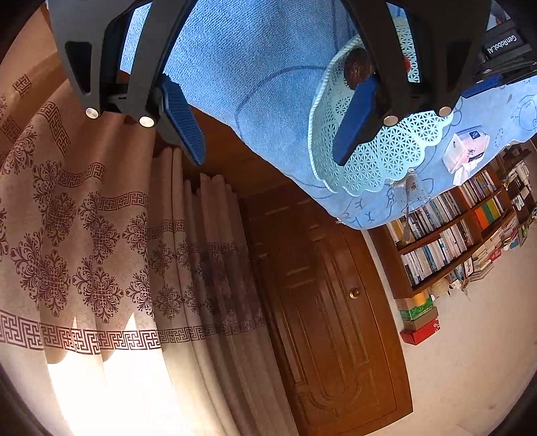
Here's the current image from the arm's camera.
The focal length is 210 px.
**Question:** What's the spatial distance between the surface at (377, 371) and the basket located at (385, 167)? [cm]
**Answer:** 140.4 centimeters.

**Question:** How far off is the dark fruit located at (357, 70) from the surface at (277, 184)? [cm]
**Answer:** 138.9 centimeters.

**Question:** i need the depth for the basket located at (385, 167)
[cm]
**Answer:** 24.2 centimeters.

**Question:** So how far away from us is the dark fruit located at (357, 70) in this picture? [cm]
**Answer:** 13.0 centimeters.

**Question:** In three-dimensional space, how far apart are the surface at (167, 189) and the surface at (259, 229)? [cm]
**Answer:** 79.9 centimeters.

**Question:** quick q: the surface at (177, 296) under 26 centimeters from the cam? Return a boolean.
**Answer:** False

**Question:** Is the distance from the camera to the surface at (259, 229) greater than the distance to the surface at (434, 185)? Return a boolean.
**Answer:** True

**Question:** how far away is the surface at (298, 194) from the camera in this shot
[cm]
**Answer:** 153.6 centimeters.

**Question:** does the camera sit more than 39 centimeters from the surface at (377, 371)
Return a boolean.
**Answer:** True

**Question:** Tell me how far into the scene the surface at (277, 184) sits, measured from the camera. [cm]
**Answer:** 151.3 centimeters.

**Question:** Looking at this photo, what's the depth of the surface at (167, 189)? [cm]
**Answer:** 79.0 centimeters.

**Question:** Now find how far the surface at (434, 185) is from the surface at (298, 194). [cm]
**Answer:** 113.5 centimeters.

